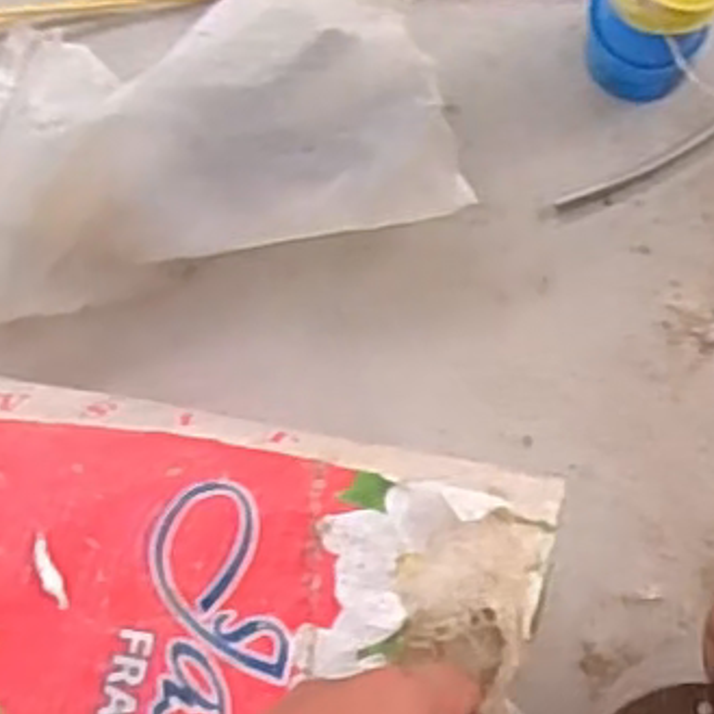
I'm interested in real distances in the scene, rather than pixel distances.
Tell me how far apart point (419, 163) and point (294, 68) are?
6.5 centimetres

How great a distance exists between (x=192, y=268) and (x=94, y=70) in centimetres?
9.9

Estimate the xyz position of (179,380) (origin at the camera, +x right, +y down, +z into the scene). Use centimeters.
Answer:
(-7.6, 1.1, 55.1)

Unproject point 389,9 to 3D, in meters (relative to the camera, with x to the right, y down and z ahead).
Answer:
(0.016, -0.155, 0.574)

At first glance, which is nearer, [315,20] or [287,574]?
[287,574]

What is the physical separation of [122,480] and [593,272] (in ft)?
0.82

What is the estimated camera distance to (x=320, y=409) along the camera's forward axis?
55.2 cm

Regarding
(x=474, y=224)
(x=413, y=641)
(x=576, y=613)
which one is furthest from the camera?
(x=474, y=224)

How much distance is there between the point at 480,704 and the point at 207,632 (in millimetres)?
101

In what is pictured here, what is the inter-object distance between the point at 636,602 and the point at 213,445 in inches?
8.08

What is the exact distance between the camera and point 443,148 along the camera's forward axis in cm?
54.4

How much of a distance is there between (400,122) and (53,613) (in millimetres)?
246

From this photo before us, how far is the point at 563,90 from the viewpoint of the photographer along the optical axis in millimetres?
606

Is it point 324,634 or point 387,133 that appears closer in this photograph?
point 324,634

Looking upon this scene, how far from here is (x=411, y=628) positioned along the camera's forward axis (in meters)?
0.41

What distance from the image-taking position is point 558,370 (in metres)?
0.57

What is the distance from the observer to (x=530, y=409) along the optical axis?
1.865 ft

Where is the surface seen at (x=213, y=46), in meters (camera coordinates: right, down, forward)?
(-0.058, -0.126, 0.529)

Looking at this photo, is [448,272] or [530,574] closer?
[530,574]

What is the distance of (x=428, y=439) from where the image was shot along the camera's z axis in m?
0.56

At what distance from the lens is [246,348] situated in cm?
56.4

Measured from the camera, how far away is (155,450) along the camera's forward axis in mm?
463

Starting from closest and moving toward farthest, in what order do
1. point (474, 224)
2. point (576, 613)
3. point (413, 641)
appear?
1. point (413, 641)
2. point (576, 613)
3. point (474, 224)
